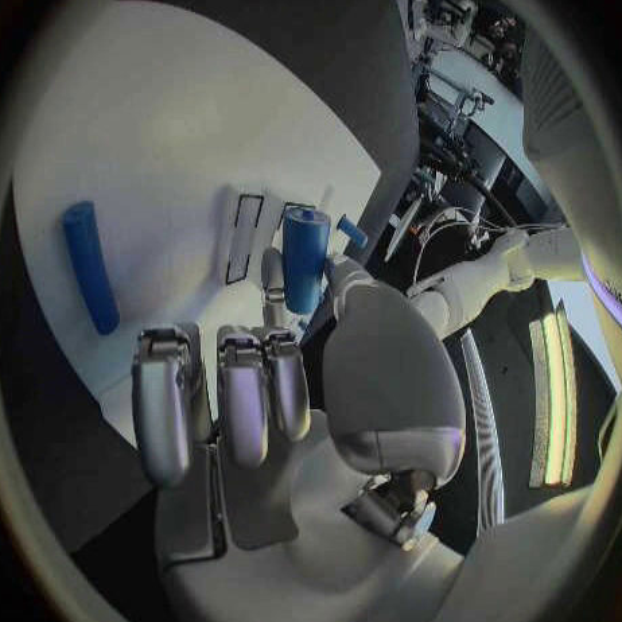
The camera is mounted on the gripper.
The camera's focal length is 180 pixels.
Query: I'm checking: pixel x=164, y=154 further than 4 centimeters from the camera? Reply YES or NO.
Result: YES
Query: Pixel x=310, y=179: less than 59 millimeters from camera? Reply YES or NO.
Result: NO
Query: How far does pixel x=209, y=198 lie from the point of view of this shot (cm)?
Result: 8.6 centimeters
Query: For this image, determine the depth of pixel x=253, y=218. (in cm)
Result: 10.6 centimeters
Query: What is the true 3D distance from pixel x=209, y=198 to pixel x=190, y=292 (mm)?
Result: 54 millimeters
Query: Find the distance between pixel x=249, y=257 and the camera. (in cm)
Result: 12.4 centimeters
